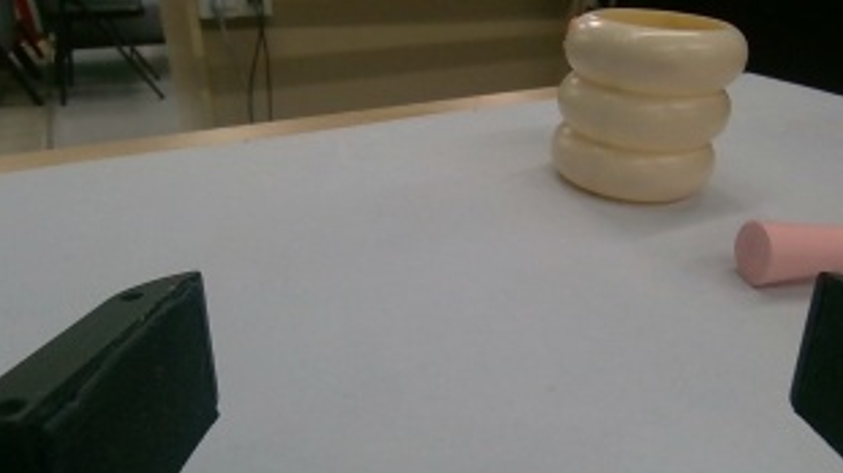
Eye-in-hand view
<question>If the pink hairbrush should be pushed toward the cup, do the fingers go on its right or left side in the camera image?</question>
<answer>right</answer>
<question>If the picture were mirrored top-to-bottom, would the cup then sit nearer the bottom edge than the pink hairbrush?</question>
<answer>yes</answer>
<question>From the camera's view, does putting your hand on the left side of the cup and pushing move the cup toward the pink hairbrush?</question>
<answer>yes</answer>
